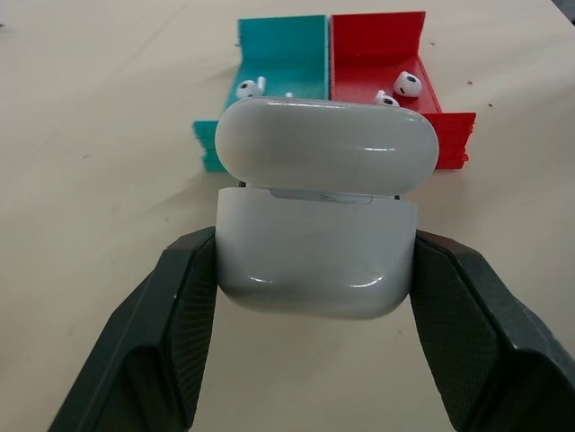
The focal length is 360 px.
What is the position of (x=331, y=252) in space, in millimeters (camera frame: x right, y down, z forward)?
(11, 8, 84)

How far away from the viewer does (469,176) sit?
0.661 feet

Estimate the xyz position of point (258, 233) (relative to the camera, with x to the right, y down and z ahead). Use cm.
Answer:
(-0.7, 0.4, 8.6)

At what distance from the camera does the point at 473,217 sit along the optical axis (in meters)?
0.179

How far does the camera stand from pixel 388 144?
0.081 meters

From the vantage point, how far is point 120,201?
219 millimetres

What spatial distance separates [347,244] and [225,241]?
0.030 metres

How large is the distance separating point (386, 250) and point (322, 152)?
0.091 feet

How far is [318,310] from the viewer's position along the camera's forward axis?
8.4cm

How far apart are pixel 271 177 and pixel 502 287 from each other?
0.053 m

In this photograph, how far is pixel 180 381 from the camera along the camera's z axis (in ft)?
0.210

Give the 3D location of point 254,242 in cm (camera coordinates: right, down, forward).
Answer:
(-0.8, 0.6, 8.6)

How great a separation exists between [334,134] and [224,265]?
0.041 metres

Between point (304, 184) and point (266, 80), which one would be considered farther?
point (266, 80)

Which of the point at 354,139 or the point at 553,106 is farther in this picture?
the point at 553,106

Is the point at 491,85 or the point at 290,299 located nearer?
the point at 290,299

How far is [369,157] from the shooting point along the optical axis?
81mm

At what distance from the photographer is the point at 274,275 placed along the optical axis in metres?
0.084

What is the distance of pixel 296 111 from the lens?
8.1cm

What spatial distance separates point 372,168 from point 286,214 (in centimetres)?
2.3
